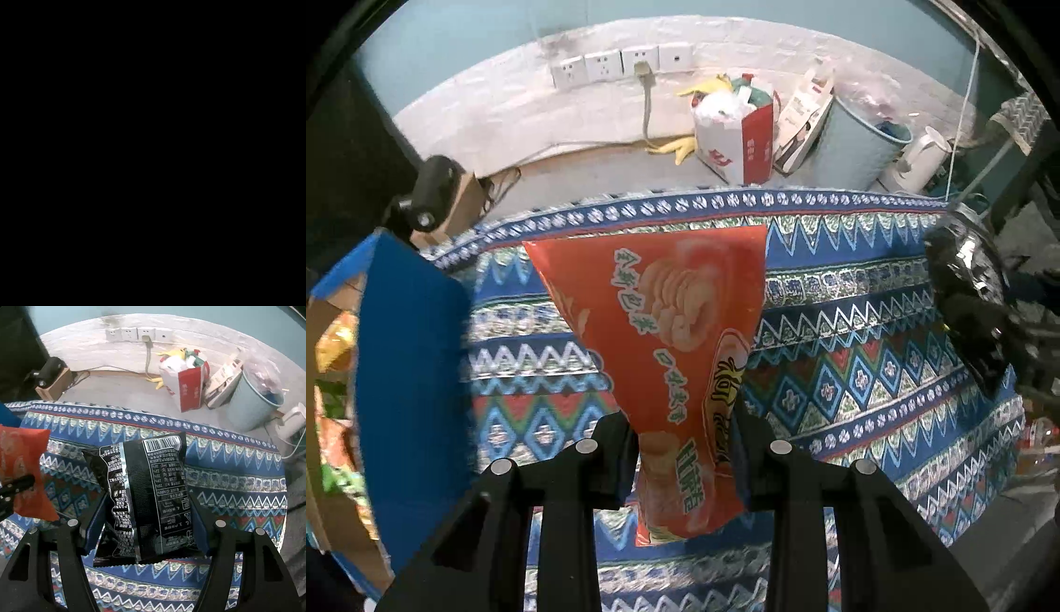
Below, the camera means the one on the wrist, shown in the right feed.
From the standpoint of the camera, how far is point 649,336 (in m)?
0.073

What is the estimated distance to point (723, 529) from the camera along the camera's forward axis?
16.5 centimetres

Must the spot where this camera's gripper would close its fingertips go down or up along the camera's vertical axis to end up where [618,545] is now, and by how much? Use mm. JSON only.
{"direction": "down", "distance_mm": 127}

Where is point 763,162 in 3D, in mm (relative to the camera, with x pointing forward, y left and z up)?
(612, -202, 378)

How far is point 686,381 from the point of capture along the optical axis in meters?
0.080

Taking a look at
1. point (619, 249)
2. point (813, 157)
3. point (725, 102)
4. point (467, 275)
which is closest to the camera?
point (619, 249)

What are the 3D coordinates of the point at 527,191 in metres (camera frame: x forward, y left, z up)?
(0.703, 0.448, 0.369)

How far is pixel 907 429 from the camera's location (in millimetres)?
188

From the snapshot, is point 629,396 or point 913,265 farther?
point 913,265

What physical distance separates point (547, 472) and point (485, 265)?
0.202 meters

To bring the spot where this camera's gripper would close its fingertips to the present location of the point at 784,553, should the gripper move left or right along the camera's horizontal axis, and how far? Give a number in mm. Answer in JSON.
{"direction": "right", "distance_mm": 21}

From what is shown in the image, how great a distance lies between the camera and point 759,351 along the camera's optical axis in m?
0.210

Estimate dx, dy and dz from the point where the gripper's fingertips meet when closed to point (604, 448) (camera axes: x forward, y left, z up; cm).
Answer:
(-5.1, 2.3, -0.5)

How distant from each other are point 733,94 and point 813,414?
2.018ft

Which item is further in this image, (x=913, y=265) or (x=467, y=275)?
(x=913, y=265)

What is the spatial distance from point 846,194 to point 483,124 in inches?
33.63

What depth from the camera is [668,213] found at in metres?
0.220

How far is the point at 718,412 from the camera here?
88mm

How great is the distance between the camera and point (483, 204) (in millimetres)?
691

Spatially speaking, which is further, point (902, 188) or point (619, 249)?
point (902, 188)

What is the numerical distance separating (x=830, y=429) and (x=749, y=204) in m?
0.194

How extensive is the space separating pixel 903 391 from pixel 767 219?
20.1 centimetres

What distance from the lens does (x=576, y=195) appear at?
694mm

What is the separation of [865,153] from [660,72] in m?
0.540

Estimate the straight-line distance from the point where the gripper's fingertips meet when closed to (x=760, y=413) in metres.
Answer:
0.096

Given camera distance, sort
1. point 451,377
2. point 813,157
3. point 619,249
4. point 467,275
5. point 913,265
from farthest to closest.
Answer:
point 813,157 → point 913,265 → point 467,275 → point 451,377 → point 619,249

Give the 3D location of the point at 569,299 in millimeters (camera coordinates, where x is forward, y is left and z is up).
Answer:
(67, 27, 4)
